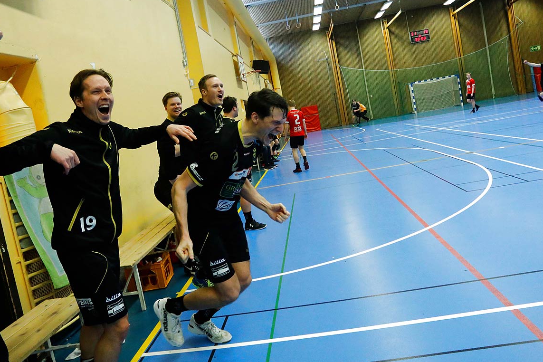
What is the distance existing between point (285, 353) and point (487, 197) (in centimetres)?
411

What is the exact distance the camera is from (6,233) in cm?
357

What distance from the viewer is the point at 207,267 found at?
3083 millimetres

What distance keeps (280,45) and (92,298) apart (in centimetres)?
2755

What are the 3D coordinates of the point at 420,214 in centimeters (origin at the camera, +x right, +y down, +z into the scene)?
(202, 43, 557)

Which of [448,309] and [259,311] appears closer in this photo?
[448,309]

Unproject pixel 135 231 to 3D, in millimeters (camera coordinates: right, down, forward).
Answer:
(-1923, 697, 5806)

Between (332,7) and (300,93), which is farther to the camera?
(300,93)

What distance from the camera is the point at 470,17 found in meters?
27.1

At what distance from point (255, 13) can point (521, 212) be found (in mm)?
19263

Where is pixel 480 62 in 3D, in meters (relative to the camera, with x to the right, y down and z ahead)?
(13.93, -7.96, 26.70)

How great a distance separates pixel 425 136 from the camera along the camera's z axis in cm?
1377

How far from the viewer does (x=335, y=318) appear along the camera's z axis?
10.9ft

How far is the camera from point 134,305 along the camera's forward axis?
4.45m

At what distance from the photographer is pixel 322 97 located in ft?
91.8

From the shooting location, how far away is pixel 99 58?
5.32 meters

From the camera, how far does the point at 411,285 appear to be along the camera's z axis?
3.63m

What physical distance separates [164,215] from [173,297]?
2.71 meters

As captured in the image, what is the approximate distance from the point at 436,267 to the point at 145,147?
4.51 metres

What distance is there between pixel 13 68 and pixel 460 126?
1454 centimetres

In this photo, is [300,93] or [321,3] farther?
[300,93]

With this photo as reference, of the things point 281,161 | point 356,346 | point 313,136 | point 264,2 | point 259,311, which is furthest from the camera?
point 313,136

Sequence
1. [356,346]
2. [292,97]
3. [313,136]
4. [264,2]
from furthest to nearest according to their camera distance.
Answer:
[292,97], [313,136], [264,2], [356,346]
